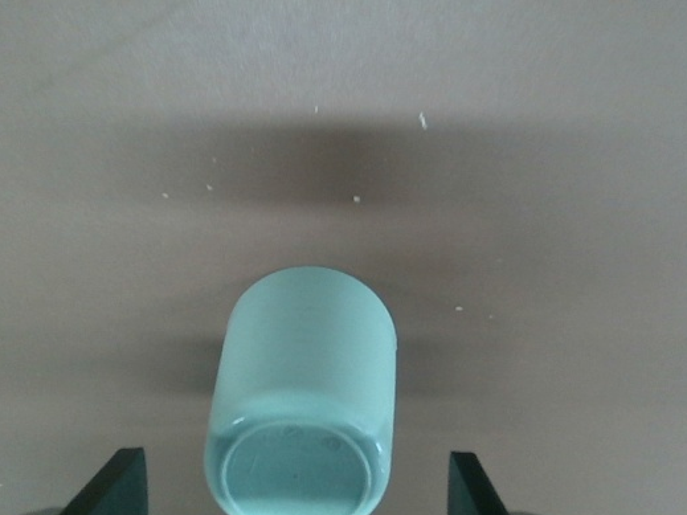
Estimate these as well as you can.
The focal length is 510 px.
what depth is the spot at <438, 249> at The depth is 21.3cm.
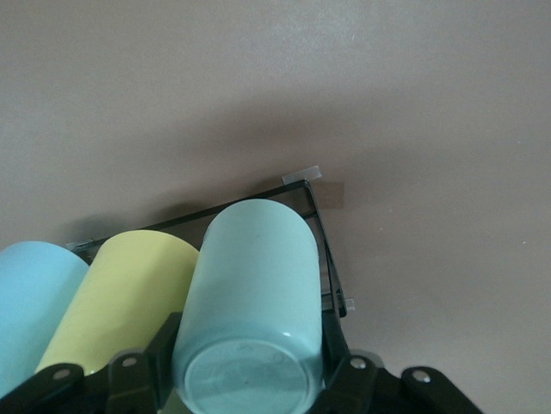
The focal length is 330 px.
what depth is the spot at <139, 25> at The depth is 23.2cm.
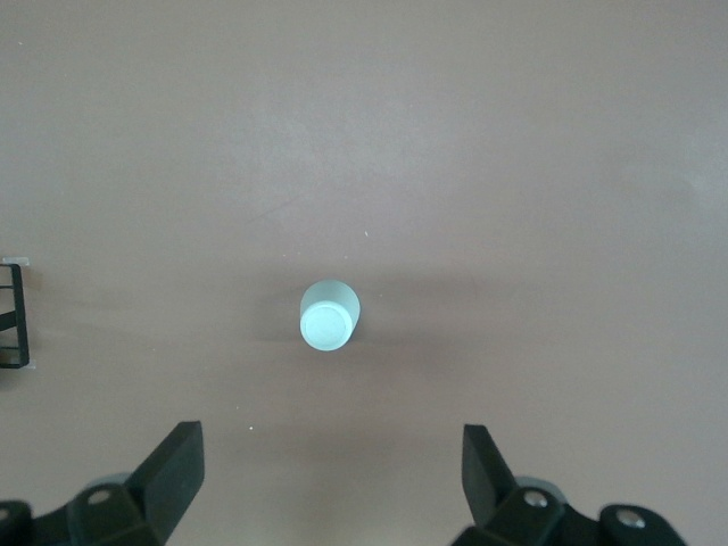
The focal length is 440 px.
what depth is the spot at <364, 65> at The depth is 51.5cm.
